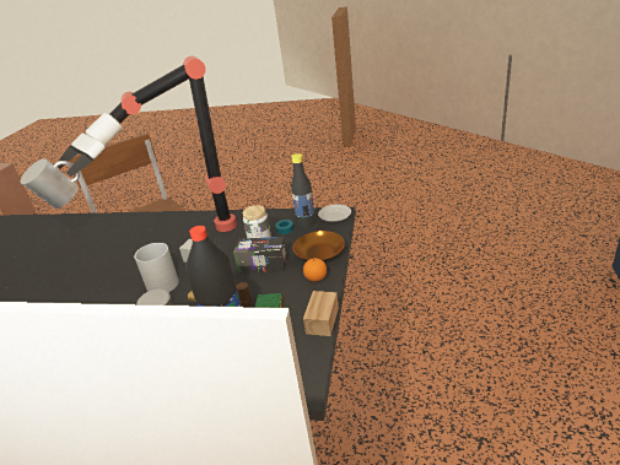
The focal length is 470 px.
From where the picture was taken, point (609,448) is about 5.4 ft away.
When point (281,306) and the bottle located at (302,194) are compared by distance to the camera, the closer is point (281,306).
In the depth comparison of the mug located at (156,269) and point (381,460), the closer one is the mug located at (156,269).
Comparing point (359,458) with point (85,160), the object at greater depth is point (359,458).
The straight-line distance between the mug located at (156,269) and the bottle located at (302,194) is 1.5 ft.
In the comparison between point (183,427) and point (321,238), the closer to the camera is point (183,427).
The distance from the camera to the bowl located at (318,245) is 4.4 ft.
